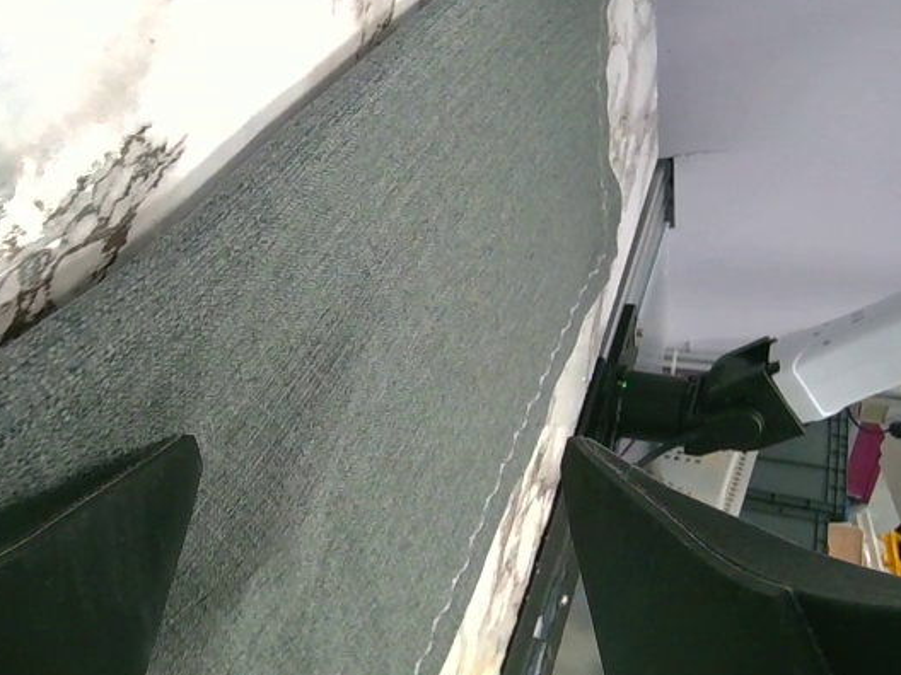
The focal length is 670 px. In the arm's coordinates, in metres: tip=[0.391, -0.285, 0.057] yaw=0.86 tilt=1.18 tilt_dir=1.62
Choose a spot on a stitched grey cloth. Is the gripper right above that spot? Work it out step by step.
Stitched grey cloth: pixel (347, 324)
Where the gripper would land: (242, 429)
Gap right in the picture ≈ 0.050 m
Gap up in the picture ≈ 0.020 m
Picture right, in the arm's axes = (cos(yaw), sin(yaw)) = (cos(0.86), sin(0.86)) = (0.652, 0.758)
Picture up, in the arm's axes = (-sin(yaw), cos(yaw)) = (-0.758, 0.652)
Move = gap right × picture right + gap up × picture up = 0.050 × (0.652, 0.758) + 0.020 × (-0.758, 0.652) = (0.017, 0.051) m
Goal = tip + move = (0.391, -0.285) + (0.017, 0.051) = (0.408, -0.234) m
Distance to move = √(0.017² + 0.051²) = 0.054 m
Lined up (within 0.02 m)? 0.054 ≥ 0.02, so no
